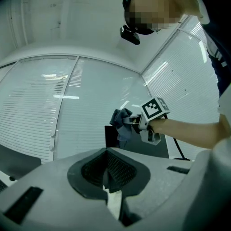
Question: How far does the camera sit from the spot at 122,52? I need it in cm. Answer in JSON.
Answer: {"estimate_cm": 154.6}

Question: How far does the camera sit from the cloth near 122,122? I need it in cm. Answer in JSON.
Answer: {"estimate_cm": 33.2}

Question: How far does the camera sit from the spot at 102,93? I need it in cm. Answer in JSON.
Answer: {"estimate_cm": 71.4}

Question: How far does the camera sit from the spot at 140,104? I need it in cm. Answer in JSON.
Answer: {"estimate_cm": 92.4}

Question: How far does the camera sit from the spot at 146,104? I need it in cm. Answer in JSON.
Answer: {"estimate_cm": 22.4}

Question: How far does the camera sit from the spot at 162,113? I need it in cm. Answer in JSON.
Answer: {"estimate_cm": 18.9}

